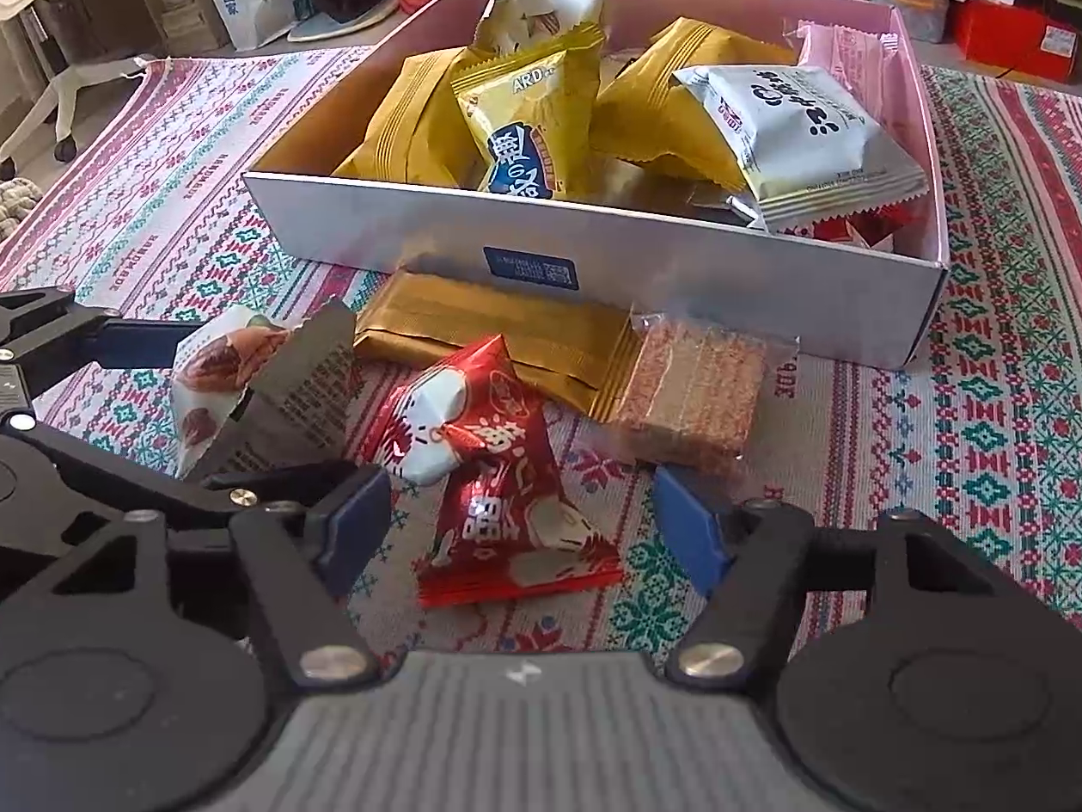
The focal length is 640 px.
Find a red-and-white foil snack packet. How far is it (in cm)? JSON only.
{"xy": [466, 424], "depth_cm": 15.2}
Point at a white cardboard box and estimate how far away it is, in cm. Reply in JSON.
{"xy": [852, 304], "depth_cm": 16.3}
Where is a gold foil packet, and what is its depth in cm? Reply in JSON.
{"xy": [528, 106], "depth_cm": 20.7}
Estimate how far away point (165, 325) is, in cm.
20.6
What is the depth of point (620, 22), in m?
0.319
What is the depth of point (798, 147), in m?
0.164
